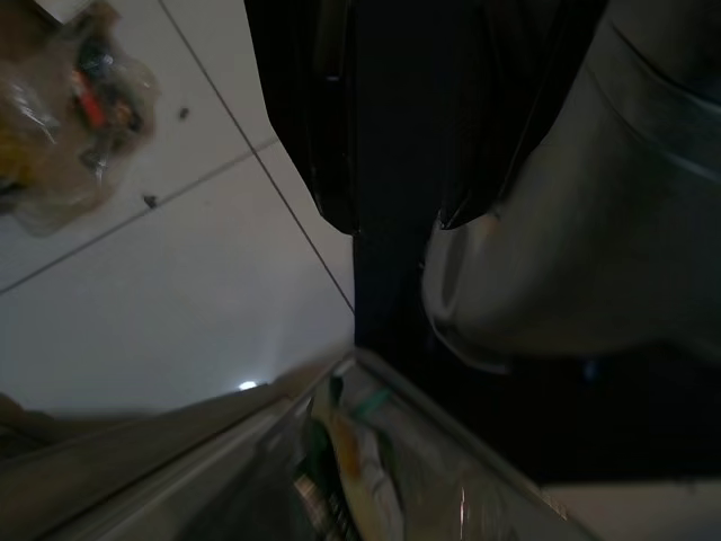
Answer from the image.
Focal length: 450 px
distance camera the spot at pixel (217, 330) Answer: 62.3 centimetres
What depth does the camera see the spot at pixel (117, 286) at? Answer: 62.6 centimetres
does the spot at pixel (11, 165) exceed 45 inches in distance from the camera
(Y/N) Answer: N
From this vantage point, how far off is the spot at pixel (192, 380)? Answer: 60.9 centimetres
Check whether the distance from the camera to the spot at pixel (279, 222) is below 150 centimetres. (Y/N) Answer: Y
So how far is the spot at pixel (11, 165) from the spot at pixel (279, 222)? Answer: 34.9 centimetres
